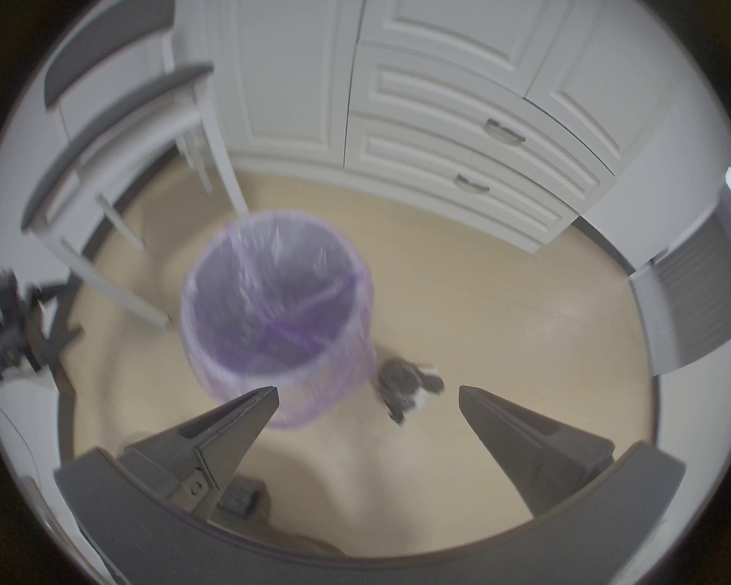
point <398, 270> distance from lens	53.3 centimeters
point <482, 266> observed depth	58.6 centimeters
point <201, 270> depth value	21.1 centimeters
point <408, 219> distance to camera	62.8 centimeters
